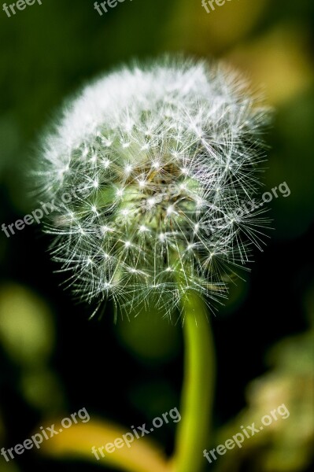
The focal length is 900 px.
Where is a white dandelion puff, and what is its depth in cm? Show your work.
Position in the image: (154, 183)
Opposite edges: (112, 296), (201, 63)
Size in pixels = √((201 - 112)² + (296 - 63)²) = 249 px
Physical size ≈ 4.3 cm
Depth = focal length × physical size / size in pixels = 900 × 4.3 / 249 = 15.5 cm
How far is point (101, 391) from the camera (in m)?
0.211
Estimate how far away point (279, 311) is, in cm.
20.5
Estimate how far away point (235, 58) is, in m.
0.220
